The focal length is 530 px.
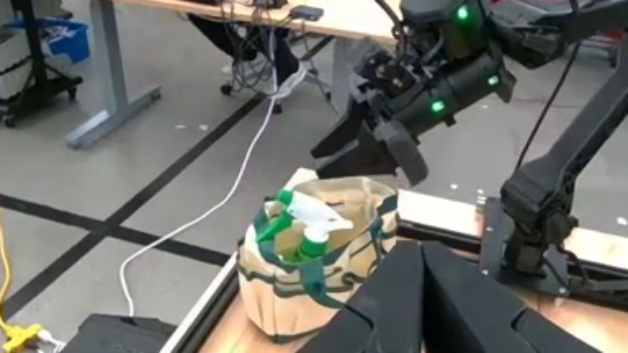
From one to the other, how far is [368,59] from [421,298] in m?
0.434

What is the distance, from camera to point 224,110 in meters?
3.128

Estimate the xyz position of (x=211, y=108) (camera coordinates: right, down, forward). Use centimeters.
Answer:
(-57.7, -39.1, 314.2)

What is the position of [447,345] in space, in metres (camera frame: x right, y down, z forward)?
(0.020, 0.026, 0.078)

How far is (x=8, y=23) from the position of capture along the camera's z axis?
2834 millimetres

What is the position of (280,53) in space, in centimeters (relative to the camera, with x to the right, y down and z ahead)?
(-16.4, -63.8, 277.6)

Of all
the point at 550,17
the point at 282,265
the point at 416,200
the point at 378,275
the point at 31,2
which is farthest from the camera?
the point at 31,2

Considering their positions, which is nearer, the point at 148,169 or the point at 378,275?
the point at 378,275

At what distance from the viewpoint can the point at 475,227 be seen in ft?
2.728

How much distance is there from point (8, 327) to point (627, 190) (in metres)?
2.737

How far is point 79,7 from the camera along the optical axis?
393.1 cm

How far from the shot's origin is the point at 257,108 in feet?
10.388

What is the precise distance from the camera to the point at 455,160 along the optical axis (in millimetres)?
2807

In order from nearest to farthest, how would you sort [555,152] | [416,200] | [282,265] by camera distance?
[282,265] → [555,152] → [416,200]

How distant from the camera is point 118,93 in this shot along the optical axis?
2921 millimetres

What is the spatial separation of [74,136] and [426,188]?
175.0cm

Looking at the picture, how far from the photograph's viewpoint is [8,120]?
283.8cm

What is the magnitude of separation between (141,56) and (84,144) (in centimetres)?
123.7

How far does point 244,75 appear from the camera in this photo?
2953 millimetres

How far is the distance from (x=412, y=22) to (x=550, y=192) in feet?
1.047

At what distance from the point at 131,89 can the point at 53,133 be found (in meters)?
0.614
